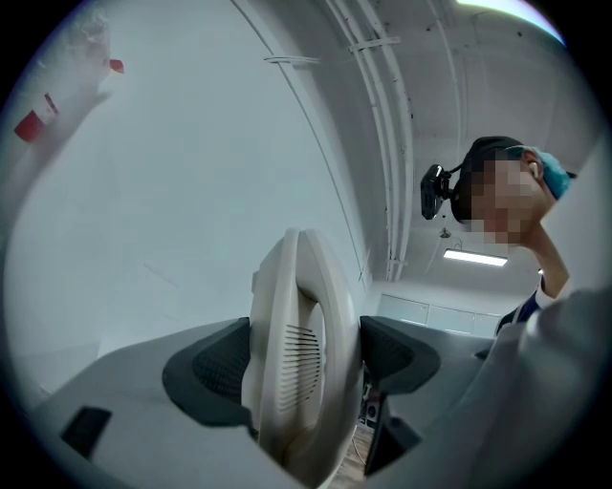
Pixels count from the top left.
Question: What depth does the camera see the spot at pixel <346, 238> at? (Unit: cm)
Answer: ~150.8 cm

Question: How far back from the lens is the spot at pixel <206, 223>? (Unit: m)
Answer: ~0.436 m

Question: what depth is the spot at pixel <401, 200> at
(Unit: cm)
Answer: ~160.1 cm

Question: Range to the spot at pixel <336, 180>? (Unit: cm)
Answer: ~117.6 cm

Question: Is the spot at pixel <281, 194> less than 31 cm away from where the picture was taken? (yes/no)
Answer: No

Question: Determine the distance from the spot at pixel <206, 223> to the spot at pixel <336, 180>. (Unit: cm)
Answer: ~107.3 cm

